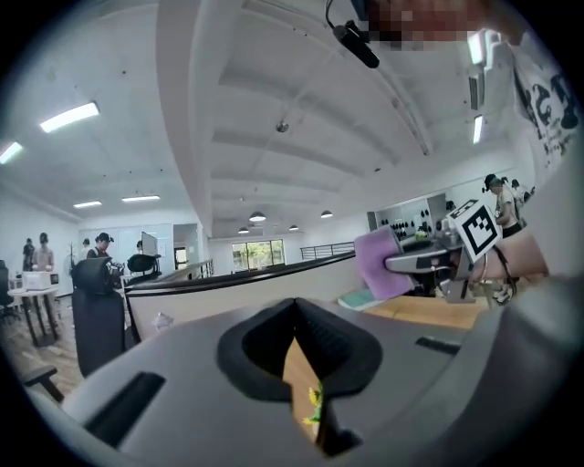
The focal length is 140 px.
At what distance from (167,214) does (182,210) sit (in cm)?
52.0

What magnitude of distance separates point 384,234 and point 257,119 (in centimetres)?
321.5

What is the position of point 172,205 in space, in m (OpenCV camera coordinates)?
(-4.037, -0.876, 3.716)

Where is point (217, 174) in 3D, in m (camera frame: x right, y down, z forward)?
(-2.258, -1.713, 3.648)

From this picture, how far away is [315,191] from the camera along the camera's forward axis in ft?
18.867

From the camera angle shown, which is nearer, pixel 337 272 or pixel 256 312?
pixel 256 312

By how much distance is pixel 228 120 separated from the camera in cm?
215.5

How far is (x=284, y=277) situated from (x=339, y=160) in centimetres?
456.0

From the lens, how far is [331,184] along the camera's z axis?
18.176ft

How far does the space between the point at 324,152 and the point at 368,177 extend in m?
2.741

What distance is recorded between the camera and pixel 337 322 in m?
0.069

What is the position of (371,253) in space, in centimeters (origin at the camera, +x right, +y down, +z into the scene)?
(14.4, 3.9, 23.0)

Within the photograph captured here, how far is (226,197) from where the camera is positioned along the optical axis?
4.903 m

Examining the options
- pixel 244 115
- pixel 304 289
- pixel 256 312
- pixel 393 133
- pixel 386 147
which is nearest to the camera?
pixel 256 312

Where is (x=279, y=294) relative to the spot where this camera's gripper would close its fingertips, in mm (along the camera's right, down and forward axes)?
(-73, 252, 524)

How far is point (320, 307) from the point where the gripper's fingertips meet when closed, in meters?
0.023

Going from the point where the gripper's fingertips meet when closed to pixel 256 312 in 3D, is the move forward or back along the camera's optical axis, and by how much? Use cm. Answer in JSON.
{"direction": "back", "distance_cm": 2.9}

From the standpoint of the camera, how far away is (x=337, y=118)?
244.1cm

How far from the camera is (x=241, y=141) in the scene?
9.203 ft

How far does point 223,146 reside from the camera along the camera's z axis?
277.7 centimetres

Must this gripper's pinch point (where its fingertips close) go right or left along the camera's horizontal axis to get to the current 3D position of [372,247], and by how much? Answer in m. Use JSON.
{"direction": "right", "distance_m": 0.139}

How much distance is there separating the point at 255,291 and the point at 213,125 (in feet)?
10.664

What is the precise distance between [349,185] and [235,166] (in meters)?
4.804

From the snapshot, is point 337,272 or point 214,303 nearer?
point 214,303

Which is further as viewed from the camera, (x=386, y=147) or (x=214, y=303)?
(x=386, y=147)

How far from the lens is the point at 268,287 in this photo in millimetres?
615

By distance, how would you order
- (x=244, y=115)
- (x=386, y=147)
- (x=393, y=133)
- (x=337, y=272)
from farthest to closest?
(x=386, y=147), (x=393, y=133), (x=244, y=115), (x=337, y=272)
